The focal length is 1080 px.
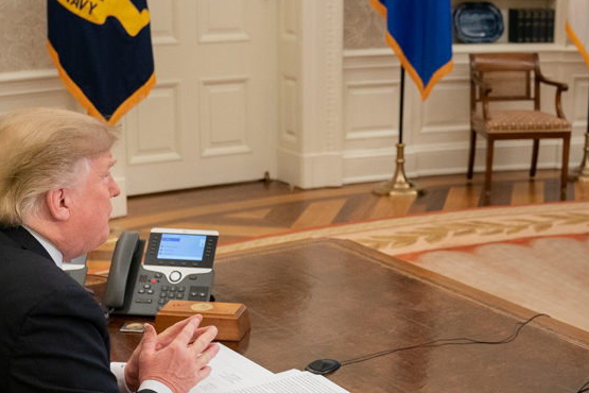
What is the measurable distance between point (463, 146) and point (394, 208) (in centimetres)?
124

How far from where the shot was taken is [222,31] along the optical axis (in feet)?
23.2

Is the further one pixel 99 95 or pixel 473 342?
pixel 99 95

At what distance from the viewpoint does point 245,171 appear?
24.2 feet

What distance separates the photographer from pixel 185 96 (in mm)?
7039

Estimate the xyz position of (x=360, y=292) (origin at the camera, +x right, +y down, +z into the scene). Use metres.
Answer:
(0.16, 0.24, 2.71)

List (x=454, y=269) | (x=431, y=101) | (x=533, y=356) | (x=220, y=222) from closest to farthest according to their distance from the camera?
1. (x=533, y=356)
2. (x=454, y=269)
3. (x=220, y=222)
4. (x=431, y=101)

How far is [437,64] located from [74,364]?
535cm

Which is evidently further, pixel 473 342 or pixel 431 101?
pixel 431 101

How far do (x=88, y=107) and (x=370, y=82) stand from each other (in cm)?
209

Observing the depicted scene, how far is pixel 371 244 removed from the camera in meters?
5.74

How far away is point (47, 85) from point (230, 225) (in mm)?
1269

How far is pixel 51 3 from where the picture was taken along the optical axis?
19.4 feet

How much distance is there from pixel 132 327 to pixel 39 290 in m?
0.76

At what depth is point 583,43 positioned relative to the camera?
7.08m

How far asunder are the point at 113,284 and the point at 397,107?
5.03 m

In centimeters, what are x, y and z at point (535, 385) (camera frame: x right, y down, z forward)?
(48, 38, 211)

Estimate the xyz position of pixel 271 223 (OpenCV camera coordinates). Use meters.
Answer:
(-0.13, 0.16, 6.31)

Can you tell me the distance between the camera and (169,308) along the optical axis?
2524mm

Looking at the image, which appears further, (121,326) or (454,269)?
(454,269)

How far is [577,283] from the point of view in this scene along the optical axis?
17.0 feet

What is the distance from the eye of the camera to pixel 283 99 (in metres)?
7.30

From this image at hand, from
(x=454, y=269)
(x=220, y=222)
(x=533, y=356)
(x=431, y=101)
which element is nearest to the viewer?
(x=533, y=356)
